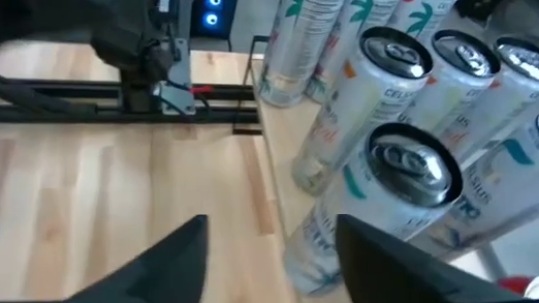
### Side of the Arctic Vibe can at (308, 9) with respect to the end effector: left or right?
Right.

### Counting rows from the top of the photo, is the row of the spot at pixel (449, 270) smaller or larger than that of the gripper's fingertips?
Larger.

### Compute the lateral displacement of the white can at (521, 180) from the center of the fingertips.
Right by 16.9 cm.

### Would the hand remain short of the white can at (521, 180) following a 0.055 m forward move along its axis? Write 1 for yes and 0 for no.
1

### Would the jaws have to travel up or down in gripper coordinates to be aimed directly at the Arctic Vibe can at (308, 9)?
Up.

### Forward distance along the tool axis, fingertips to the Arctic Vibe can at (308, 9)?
About 23.5 cm.

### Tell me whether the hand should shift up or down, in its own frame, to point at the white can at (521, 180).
Down.

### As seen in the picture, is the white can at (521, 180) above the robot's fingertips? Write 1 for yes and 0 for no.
1.

